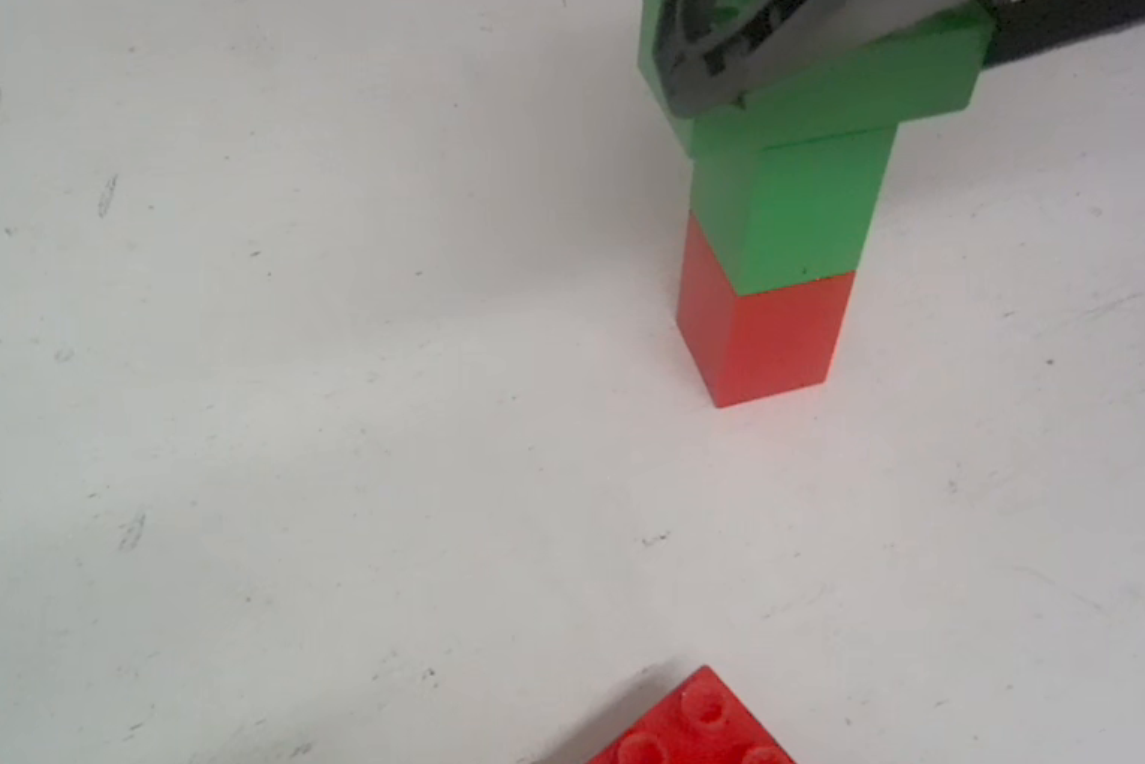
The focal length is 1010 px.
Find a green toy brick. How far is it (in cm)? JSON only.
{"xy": [785, 201], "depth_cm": 21.5}
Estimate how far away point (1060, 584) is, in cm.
23.7
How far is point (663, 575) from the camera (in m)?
0.235
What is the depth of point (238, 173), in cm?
31.0
